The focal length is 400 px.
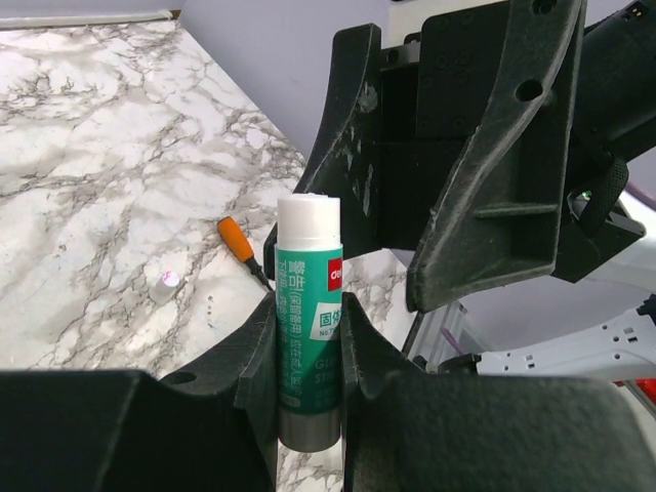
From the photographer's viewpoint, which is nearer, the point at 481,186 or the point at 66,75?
the point at 481,186

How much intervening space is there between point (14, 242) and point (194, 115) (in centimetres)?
34.1

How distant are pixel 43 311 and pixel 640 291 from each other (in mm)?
849

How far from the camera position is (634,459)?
2.9 cm

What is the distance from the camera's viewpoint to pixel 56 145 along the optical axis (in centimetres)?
47.4

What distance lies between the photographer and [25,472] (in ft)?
0.09

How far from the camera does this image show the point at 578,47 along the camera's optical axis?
13.4cm

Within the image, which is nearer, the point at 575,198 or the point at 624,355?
the point at 575,198

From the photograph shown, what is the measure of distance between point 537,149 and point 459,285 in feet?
0.21

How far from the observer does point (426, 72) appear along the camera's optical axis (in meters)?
0.17

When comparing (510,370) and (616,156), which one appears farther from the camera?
(510,370)

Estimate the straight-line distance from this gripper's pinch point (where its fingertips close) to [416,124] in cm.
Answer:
9.1

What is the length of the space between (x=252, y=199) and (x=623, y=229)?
0.50 meters

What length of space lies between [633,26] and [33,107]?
0.58m

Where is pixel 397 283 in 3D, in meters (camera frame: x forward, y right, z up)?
(0.759, 0.124, -0.061)

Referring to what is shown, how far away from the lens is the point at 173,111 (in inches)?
24.58

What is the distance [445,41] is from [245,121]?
0.61 meters

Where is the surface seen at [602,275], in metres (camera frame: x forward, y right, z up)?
(0.285, 0.194, -0.017)

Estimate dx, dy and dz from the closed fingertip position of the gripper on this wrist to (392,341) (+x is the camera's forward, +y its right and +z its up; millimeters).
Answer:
(520, 107, -132)

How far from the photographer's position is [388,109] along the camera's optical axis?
18.6 centimetres

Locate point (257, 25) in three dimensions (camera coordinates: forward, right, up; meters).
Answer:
(0.727, -0.135, 0.412)

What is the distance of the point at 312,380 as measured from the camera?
0.364ft

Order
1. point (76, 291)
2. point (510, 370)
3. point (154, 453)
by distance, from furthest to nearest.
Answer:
point (510, 370), point (76, 291), point (154, 453)

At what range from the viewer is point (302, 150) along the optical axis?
0.79m

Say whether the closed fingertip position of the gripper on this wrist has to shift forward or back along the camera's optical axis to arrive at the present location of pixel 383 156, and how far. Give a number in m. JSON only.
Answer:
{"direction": "forward", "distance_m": 0.036}

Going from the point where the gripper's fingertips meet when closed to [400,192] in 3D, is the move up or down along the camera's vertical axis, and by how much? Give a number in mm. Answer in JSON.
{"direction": "up", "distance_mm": 46}

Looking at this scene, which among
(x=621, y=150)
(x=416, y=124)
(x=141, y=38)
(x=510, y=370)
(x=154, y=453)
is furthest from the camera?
(x=141, y=38)
